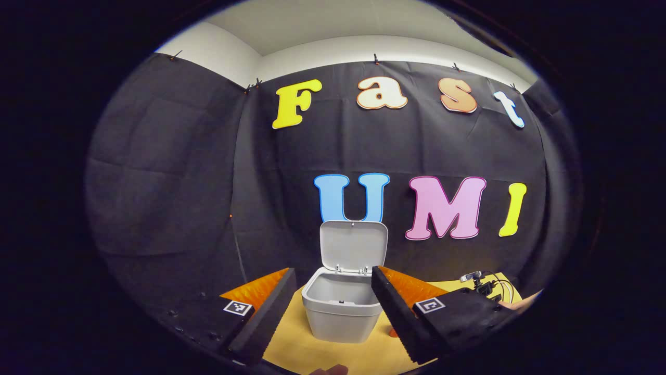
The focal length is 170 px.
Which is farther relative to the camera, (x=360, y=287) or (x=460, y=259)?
(x=460, y=259)

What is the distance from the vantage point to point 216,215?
69.9 centimetres

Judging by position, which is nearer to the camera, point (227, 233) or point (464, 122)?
point (464, 122)

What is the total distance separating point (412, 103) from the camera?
1.960 ft

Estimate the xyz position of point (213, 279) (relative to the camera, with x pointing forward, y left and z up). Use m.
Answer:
(0.593, 0.636, -0.527)

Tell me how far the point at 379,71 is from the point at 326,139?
53.1cm

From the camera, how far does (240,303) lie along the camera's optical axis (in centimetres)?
6.5

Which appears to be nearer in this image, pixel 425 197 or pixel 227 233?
pixel 425 197

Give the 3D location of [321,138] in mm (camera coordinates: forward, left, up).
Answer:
(765, 59, 297)

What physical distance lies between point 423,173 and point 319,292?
2.102 feet

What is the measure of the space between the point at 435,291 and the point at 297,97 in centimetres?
100.8

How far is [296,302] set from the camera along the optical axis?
1.925 feet

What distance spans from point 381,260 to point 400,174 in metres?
0.398

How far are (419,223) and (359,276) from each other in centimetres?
36.8

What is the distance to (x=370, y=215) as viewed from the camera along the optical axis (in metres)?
0.708

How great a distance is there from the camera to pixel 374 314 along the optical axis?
12.08 inches

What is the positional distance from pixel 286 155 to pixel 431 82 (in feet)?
2.895

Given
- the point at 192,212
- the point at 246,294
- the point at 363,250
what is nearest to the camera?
the point at 246,294

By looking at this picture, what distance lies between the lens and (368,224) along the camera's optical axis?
450 mm

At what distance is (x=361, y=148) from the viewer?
708 mm

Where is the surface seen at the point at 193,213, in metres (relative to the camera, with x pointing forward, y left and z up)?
(0.581, 0.664, -0.115)

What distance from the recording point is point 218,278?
0.624m

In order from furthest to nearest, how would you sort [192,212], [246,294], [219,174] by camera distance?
[219,174] → [192,212] → [246,294]
